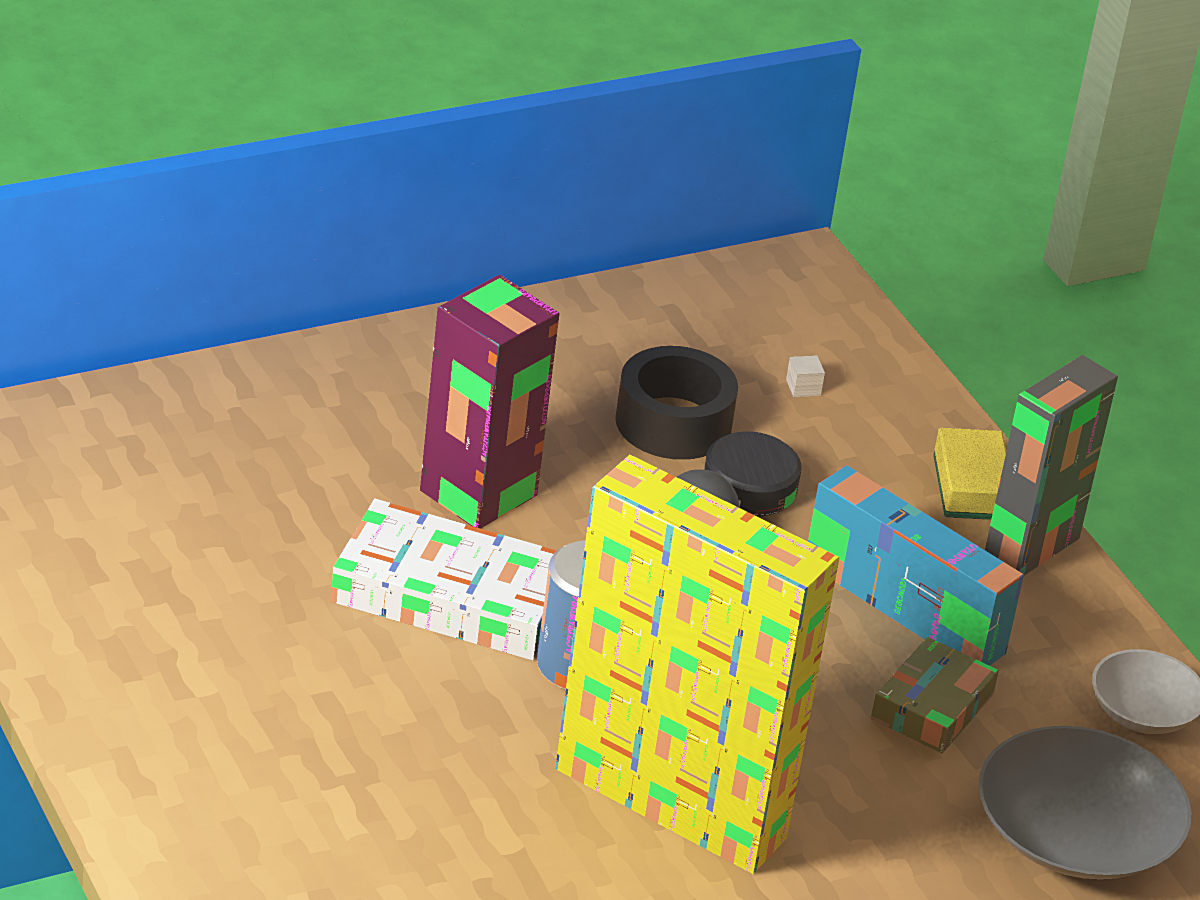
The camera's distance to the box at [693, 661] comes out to 290 cm.
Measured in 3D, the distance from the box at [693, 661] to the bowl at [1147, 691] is 49 cm.
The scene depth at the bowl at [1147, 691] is 320 cm.
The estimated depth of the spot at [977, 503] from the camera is 335 cm.
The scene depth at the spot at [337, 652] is 314 cm.
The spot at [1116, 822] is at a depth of 307 cm.
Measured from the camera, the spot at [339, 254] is 346 cm away.
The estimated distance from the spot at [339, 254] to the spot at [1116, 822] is 91 cm.
